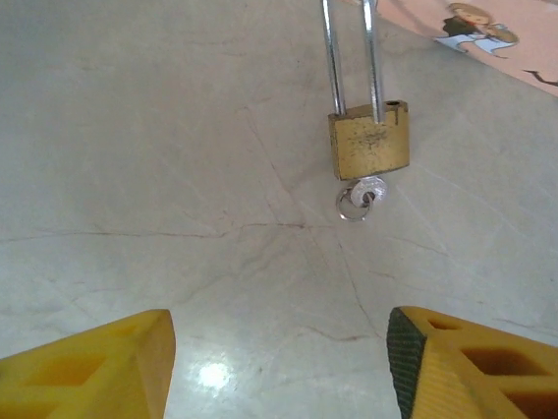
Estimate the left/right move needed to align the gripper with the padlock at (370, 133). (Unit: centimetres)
right 3.4 centimetres

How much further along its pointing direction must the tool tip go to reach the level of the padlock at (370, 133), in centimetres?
7.1 centimetres

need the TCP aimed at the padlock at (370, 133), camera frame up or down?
up

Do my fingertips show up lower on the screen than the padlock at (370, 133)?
yes

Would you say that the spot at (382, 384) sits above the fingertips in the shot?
no

